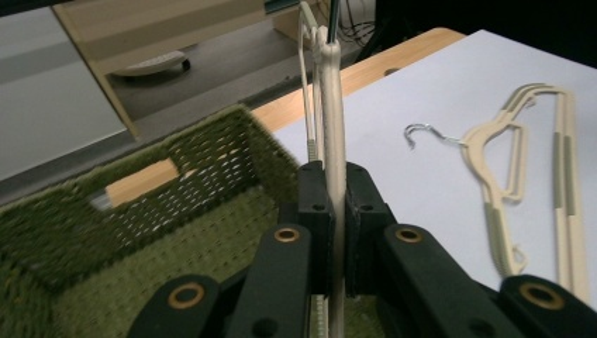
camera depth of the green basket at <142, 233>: 34.8 centimeters.
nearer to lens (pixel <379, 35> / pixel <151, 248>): Pixel <151, 248>.
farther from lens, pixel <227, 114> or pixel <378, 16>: Pixel <378, 16>.
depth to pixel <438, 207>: 36.8 centimeters.
